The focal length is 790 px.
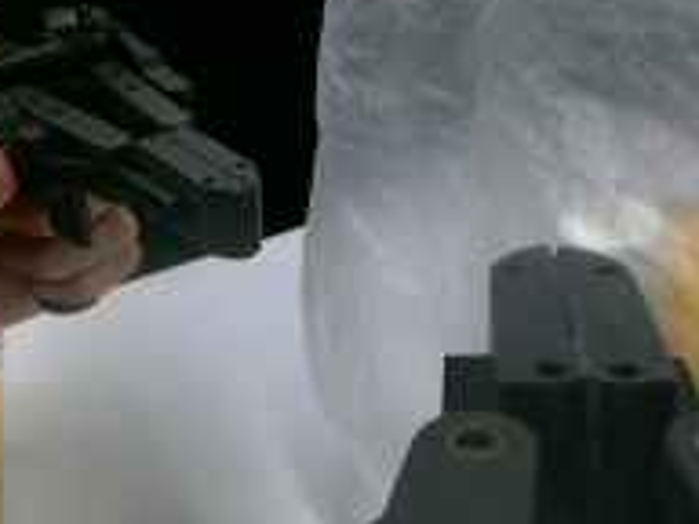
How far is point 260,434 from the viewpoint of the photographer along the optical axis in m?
0.418

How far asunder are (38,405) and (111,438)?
6.6cm

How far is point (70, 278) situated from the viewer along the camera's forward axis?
1.059ft

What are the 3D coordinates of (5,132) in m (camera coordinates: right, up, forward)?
(-0.096, 0.037, 0.244)

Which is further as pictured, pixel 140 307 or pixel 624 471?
pixel 140 307

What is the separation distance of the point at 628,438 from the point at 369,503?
0.299 meters

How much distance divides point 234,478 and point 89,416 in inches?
4.40

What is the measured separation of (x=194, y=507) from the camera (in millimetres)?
384

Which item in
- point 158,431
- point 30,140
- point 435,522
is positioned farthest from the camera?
point 158,431

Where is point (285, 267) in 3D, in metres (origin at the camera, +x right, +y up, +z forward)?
(-0.041, -0.004, 0.560)

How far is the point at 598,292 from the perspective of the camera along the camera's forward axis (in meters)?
0.096

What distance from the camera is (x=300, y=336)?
485 mm

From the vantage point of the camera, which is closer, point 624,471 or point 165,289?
point 624,471

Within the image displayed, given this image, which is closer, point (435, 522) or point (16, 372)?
point (435, 522)

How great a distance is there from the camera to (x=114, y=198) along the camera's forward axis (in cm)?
25.5

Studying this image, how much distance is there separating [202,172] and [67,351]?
12.83 inches

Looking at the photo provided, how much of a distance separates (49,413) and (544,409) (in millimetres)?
444

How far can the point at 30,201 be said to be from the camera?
293 millimetres

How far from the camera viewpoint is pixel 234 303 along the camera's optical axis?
53.3 centimetres

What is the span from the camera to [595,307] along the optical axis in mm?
91

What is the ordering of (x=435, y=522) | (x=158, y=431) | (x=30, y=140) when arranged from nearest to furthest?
(x=435, y=522) < (x=30, y=140) < (x=158, y=431)

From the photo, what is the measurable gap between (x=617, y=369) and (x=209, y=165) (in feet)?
0.595

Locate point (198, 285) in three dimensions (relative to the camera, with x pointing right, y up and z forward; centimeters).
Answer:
(-10.0, -1.6, 56.4)
